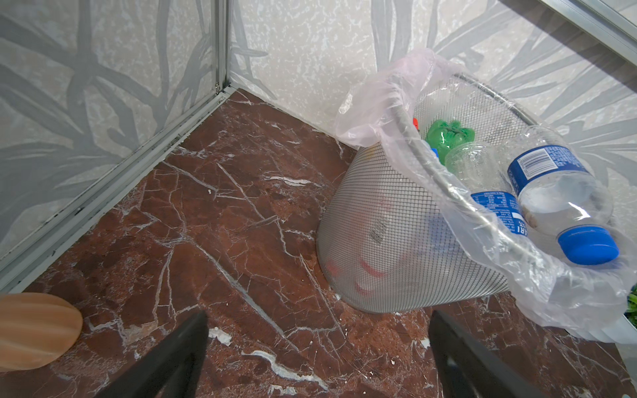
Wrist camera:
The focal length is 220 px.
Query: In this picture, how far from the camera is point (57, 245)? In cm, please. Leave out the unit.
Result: 29.8
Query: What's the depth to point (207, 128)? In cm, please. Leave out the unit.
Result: 46.6
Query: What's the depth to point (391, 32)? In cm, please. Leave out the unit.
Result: 43.2
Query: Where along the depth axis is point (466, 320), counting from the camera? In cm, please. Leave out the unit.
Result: 43.9
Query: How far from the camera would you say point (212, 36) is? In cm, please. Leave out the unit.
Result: 50.1
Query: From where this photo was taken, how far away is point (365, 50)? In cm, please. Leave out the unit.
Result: 46.6
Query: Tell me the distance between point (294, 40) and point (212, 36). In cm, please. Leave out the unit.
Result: 18.6
